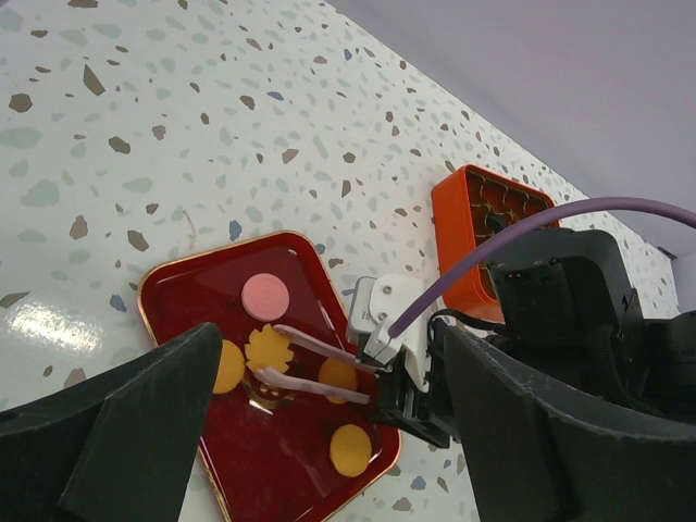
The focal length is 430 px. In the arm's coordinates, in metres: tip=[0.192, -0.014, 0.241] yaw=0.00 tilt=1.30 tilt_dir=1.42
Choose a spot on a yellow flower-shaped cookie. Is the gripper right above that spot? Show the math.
Yellow flower-shaped cookie: at (266, 350)
Spot straight below the gripper: (197, 400)
Gap right in the picture ≈ 0.049 m
Gap up in the picture ≈ 0.043 m
Picture right, in the arm's axes = (cos(yaw), sin(yaw)) = (cos(0.00), sin(0.00)) = (1.000, 0.000)
Picture up, in the arm's axes = (-sin(yaw), cos(yaw)) = (0.000, 1.000)
Move = gap right * picture right + gap up * picture up = 0.049 * (1.000, 0.000) + 0.043 * (0.000, 1.000) = (0.049, 0.043) m
Goal = tip + move = (0.192, -0.014) + (0.049, 0.043) = (0.241, 0.029) m
Length of the move = sqrt(0.049^2 + 0.043^2) = 0.065 m
Lined up (within 0.02 m)? 0.065 >= 0.02, so no
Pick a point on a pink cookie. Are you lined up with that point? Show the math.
Pink cookie: at (264, 293)
Spot straight below the gripper: (197, 400)
Gap right in the picture ≈ 0.045 m
Gap up in the picture ≈ 0.096 m
Picture right, in the arm's axes = (cos(yaw), sin(yaw)) = (cos(0.00), sin(0.00)) = (1.000, 0.000)
Picture up, in the arm's axes = (-sin(yaw), cos(yaw)) = (0.000, 1.000)
Move = gap right * picture right + gap up * picture up = 0.045 * (1.000, 0.000) + 0.096 * (0.000, 1.000) = (0.045, 0.096) m
Goal = tip + move = (0.192, -0.014) + (0.045, 0.096) = (0.237, 0.082) m
Length of the move = sqrt(0.045^2 + 0.096^2) = 0.106 m
Lined up (within 0.02 m)? 0.106 >= 0.02, so no
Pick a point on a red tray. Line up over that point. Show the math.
Red tray: at (264, 440)
Spot straight below the gripper: (197, 400)
Gap right in the picture ≈ 0.058 m
Gap up in the picture ≈ -0.028 m
Picture right, in the arm's axes = (cos(yaw), sin(yaw)) = (cos(0.00), sin(0.00)) = (1.000, 0.000)
Picture up, in the arm's axes = (-sin(yaw), cos(yaw)) = (0.000, 1.000)
Move = gap right * picture right + gap up * picture up = 0.058 * (1.000, 0.000) + (-0.028) * (0.000, 1.000) = (0.058, -0.028) m
Goal = tip + move = (0.192, -0.014) + (0.058, -0.028) = (0.250, -0.042) m
Length of the move = sqrt(0.058^2 + (-0.028)^2) = 0.064 m
Already lined up (within 0.02 m)? 0.064 >= 0.02, so no
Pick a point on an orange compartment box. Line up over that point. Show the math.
Orange compartment box: at (476, 201)
Spot straight below the gripper: (197, 400)
Gap right in the picture ≈ 0.301 m
Gap up in the picture ≈ 0.258 m
Picture right, in the arm's axes = (cos(yaw), sin(yaw)) = (cos(0.00), sin(0.00)) = (1.000, 0.000)
Picture up, in the arm's axes = (-sin(yaw), cos(yaw)) = (0.000, 1.000)
Move = gap right * picture right + gap up * picture up = 0.301 * (1.000, 0.000) + 0.258 * (0.000, 1.000) = (0.301, 0.258) m
Goal = tip + move = (0.192, -0.014) + (0.301, 0.258) = (0.493, 0.244) m
Length of the move = sqrt(0.301^2 + 0.258^2) = 0.396 m
Already lined up (within 0.02 m)? 0.396 >= 0.02, so no
